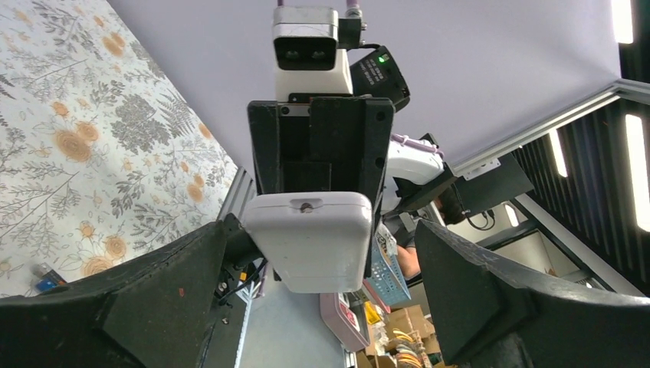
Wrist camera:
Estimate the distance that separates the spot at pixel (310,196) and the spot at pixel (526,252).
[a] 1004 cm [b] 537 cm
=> b
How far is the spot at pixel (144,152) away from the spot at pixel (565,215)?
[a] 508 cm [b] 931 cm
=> a
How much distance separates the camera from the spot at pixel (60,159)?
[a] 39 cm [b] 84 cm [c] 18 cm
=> a
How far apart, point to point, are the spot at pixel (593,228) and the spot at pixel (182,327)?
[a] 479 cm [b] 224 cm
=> a
